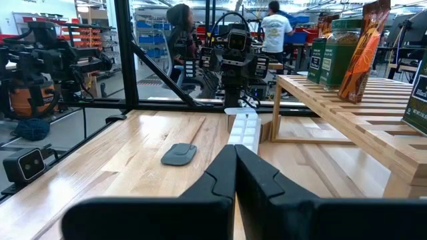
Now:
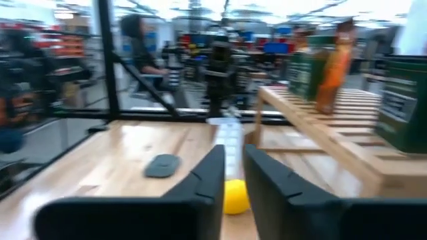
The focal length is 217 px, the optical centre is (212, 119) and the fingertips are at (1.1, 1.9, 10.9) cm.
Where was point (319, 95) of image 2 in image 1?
[345, 82]
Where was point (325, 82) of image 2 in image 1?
[351, 69]
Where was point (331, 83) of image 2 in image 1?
[358, 69]
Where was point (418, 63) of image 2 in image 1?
out of view
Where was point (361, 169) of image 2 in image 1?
[393, 158]
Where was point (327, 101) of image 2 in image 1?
[353, 88]
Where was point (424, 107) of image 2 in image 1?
out of view
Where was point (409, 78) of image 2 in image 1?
out of view
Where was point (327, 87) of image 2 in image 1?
[353, 73]
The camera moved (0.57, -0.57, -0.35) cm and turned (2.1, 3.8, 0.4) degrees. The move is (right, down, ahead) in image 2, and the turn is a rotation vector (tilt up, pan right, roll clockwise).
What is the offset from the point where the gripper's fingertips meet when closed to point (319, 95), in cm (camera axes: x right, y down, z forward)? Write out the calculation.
Match in image 1: (345, 82)
Lens distortion: small
With the camera's turn undone = (345, 82) rotated by (-2.1, -3.8, -0.4) degrees = (325, 91)
Shift in x = 325 - 319 = 6 px, too small to triangulate
Depth ≈ 31.6 cm
Right of the camera ≈ 15.8 cm
Down from the camera ≈ -3.5 cm
From the fingertips = (right, down, depth) - fingertips = (15.8, -3.5, 31.6) - (1.1, 1.9, 10.9) = (14.7, -5.4, 20.7) cm
Between the fingers? no
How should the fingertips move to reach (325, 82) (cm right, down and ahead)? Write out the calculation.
Match in image 1: (351, 69)
Lens distortion: small
With the camera's turn undone = (351, 69) rotated by (-2.1, -3.8, -0.4) degrees = (330, 78)
Shift in x = 330 - 325 = 5 px, too small to triangulate
Depth ≈ 30.6 cm
Right of the camera ≈ 16.1 cm
Down from the camera ≈ -5.3 cm
From the fingertips = (right, down, depth) - fingertips = (16.1, -5.3, 30.6) - (1.1, 1.9, 10.9) = (15.0, -7.2, 19.7) cm
Between the fingers? no
